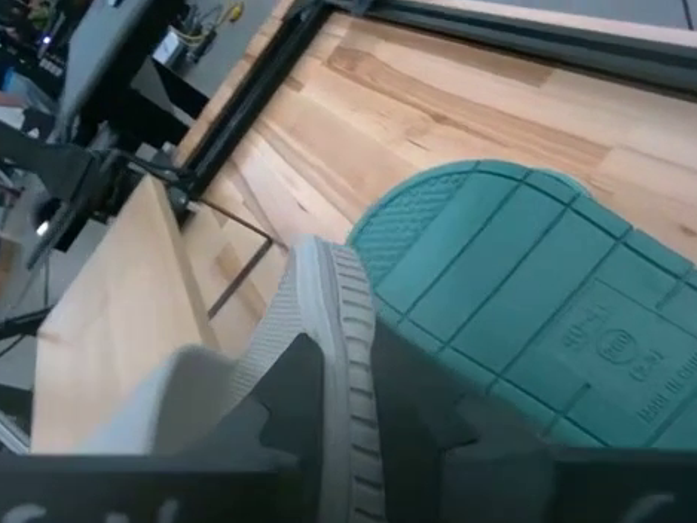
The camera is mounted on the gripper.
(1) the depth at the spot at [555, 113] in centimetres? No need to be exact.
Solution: 34
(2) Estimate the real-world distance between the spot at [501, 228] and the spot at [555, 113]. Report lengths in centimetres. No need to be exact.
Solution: 16
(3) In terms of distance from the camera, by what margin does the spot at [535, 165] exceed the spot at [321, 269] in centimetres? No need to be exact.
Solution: 22
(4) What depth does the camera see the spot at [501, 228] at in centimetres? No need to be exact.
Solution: 24
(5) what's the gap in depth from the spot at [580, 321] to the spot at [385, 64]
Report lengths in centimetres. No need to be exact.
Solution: 29
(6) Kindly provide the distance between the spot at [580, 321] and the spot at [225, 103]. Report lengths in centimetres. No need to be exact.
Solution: 64
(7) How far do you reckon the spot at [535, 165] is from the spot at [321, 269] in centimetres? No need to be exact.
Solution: 27
